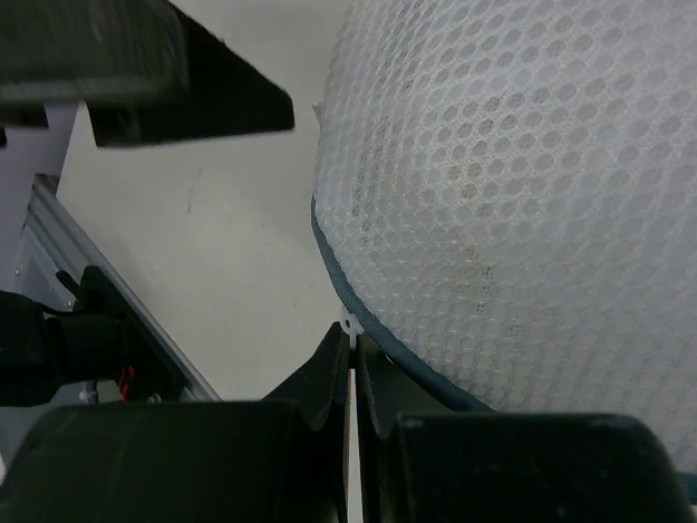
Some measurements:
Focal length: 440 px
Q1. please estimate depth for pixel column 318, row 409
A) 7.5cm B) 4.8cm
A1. A

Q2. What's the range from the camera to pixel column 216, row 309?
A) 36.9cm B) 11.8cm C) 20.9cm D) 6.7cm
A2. A

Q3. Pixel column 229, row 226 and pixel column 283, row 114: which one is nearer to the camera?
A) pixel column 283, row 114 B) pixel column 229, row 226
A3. A

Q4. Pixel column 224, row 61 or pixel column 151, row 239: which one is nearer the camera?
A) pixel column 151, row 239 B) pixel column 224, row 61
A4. B

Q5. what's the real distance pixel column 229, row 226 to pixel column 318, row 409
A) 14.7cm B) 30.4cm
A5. B

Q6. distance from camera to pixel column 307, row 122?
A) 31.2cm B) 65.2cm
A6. A

